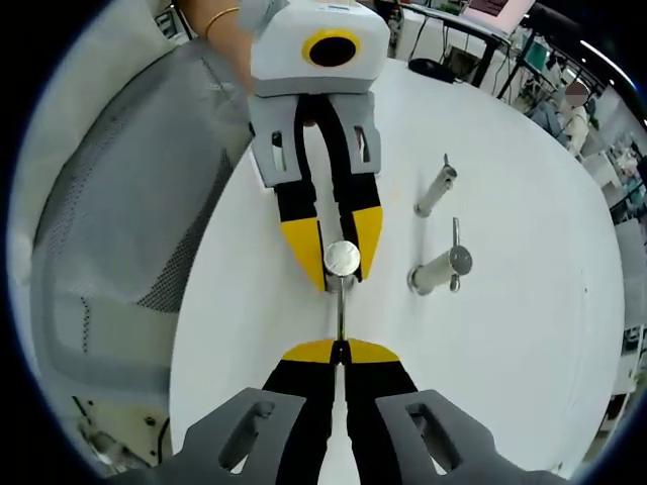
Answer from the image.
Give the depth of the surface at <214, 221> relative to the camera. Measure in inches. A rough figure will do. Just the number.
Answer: 7
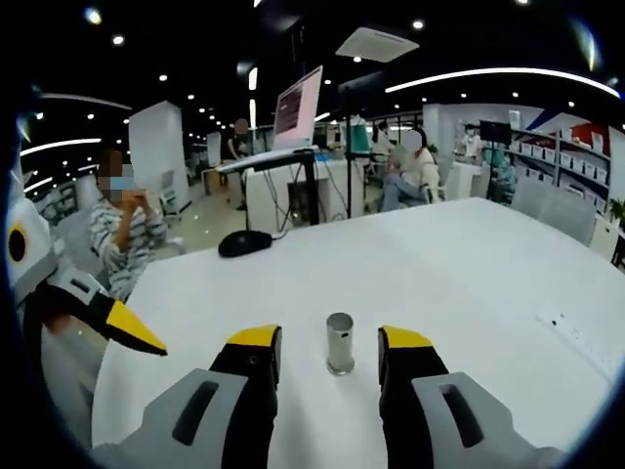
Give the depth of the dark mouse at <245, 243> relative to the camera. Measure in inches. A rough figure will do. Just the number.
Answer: 15
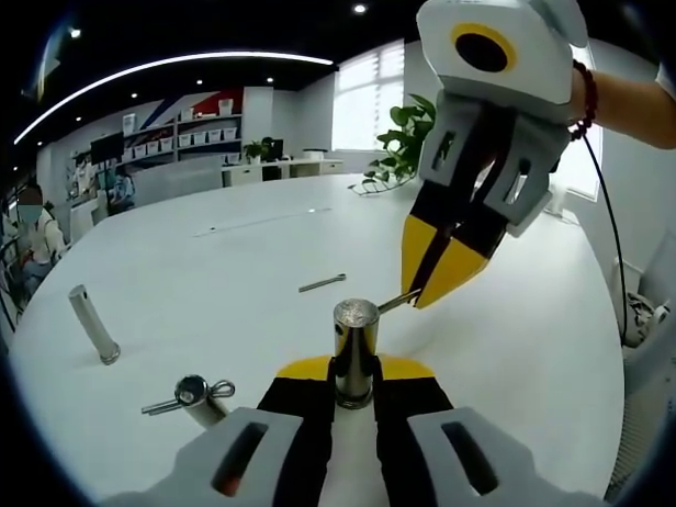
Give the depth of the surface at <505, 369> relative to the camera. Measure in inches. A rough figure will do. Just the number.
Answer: 5
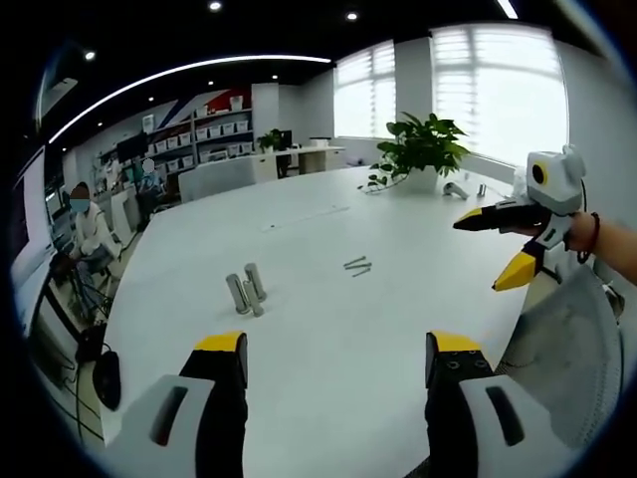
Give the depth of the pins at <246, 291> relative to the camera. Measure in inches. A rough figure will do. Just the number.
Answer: 11
